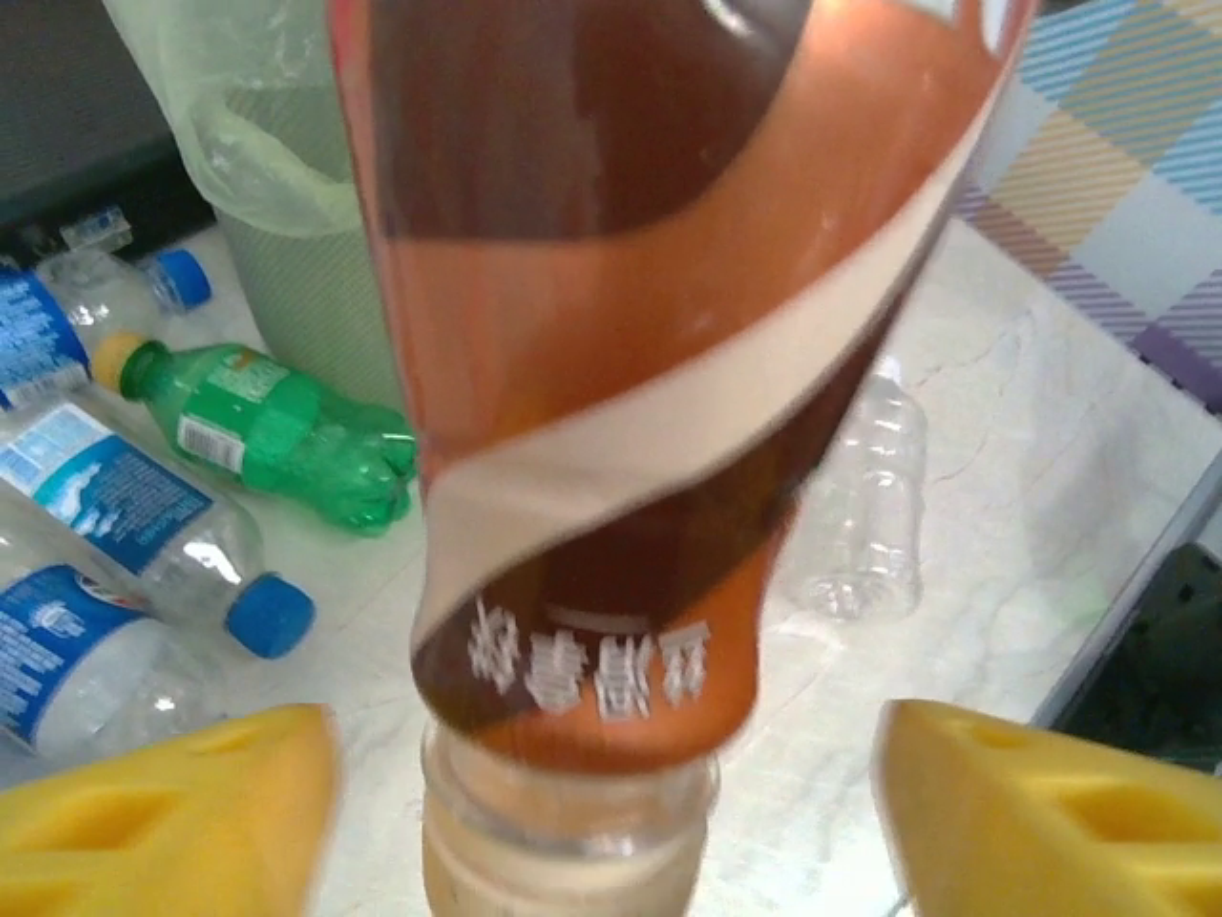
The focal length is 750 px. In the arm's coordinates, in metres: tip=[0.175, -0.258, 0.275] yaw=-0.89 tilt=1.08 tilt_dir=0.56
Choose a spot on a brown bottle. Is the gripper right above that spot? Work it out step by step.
Brown bottle: pixel (655, 218)
Where the gripper would land: (606, 744)
Gap right in the image ≈ -0.009 m (measured parallel to the ground, though from here the point appears right of the landing spot)
Gap up in the image ≈ 0.020 m
Image right, in the arm's axes = (cos(yaw), sin(yaw)) = (cos(-0.89), sin(-0.89)) = (0.629, -0.777)
Image up, in the arm's axes = (-sin(yaw), cos(yaw)) = (0.777, 0.629)
Move = gap right · image right + gap up · image up = -0.009 · (0.629, -0.777) + 0.020 · (0.777, 0.629) = (0.010, 0.020) m
New position = tip + move = (0.175, -0.258) + (0.010, 0.020) = (0.185, -0.238) m
Length of the move = √(0.010² + 0.020²) = 0.022 m
Lined up (within 0.02 m)? 0.022 ≥ 0.02, so no
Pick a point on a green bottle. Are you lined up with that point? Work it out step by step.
Green bottle: pixel (239, 415)
Where the gripper would land: (606, 744)
Gap right in the image ≈ -0.122 m
Gap up in the image ≈ 0.181 m
Image right, in the arm's axes = (cos(yaw), sin(yaw)) = (cos(-0.89), sin(-0.89)) = (0.629, -0.777)
Image up, in the arm's axes = (-sin(yaw), cos(yaw)) = (0.777, 0.629)
Move = gap right · image right + gap up · image up = -0.122 · (0.629, -0.777) + 0.181 · (0.777, 0.629) = (0.064, 0.209) m
New position = tip + move = (0.175, -0.258) + (0.064, 0.209) = (0.239, -0.049) m
Length of the move = √(0.064² + 0.209²) = 0.219 m
Lined up (within 0.02 m)? 0.219 ≥ 0.02, so no
